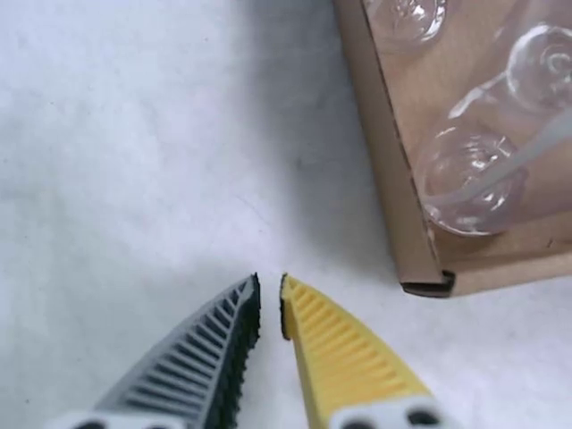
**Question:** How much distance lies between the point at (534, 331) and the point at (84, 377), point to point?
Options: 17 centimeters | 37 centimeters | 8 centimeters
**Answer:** 17 centimeters

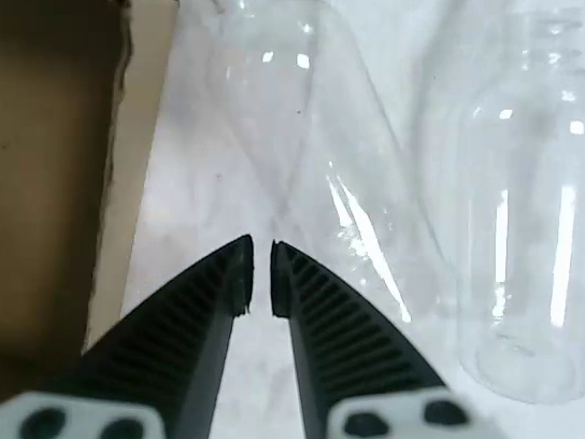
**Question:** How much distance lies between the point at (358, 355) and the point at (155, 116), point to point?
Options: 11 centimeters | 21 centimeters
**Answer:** 11 centimeters

